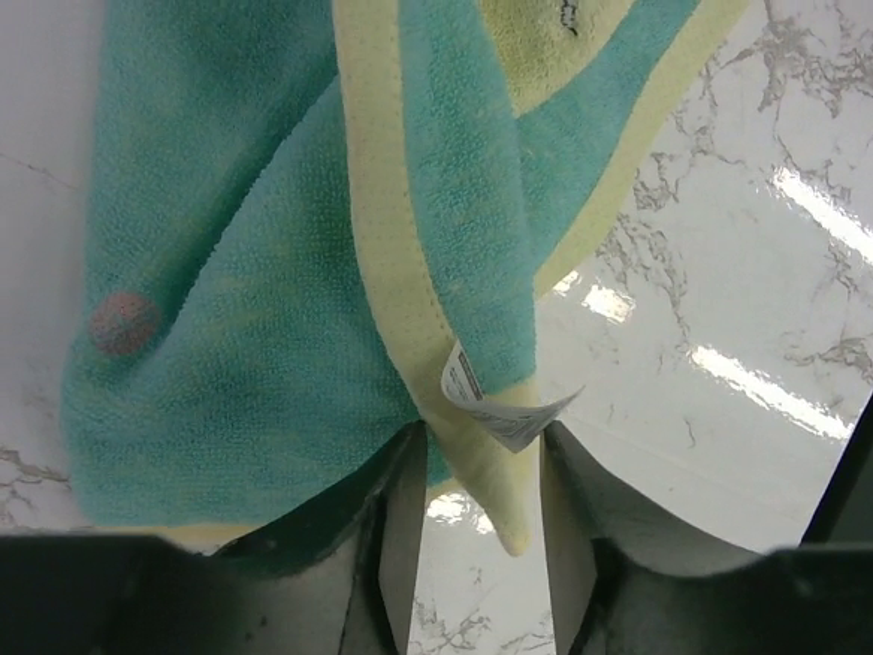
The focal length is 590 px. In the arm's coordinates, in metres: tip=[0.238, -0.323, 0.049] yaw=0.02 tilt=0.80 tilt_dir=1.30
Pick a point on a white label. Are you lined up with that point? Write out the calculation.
White label: at (513, 425)
Where the gripper would land if lowered vertically: (480, 434)
Error right in the picture ≈ 0.003 m
Error up in the picture ≈ 0.005 m
Picture right, in the arm's axes = (cos(yaw), sin(yaw)) = (cos(0.02), sin(0.02)) = (1.000, 0.020)
Picture up, in the arm's axes = (-sin(yaw), cos(yaw)) = (-0.020, 1.000)
Move = error right × picture right + error up × picture up = 0.003 × (1.000, 0.020) + 0.005 × (-0.020, 1.000) = (0.003, 0.005) m
Goal = tip + move = (0.238, -0.323) + (0.003, 0.005) = (0.241, -0.318) m
Distance to move = √(0.003² + 0.005²) = 0.006 m
Lined up (within 0.02 m)? 0.006 < 0.02, so yes
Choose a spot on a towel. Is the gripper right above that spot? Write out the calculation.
Towel: at (280, 160)
Where the gripper would land if lowered vertically: (480, 434)
Error right in the picture ≈ -0.047 m
Error up in the picture ≈ 0.066 m
Picture right, in the arm's axes = (cos(yaw), sin(yaw)) = (cos(0.02), sin(0.02)) = (1.000, 0.020)
Picture up, in the arm's axes = (-sin(yaw), cos(yaw)) = (-0.020, 1.000)
Move = error right × picture right + error up × picture up = -0.047 × (1.000, 0.020) + 0.066 × (-0.020, 1.000) = (-0.048, 0.065) m
Goal = tip + move = (0.238, -0.323) + (-0.048, 0.065) = (0.190, -0.258) m
Distance to move = √((-0.048)² + 0.065²) = 0.081 m
Lined up (within 0.02 m)? 0.081 ≥ 0.02, so no
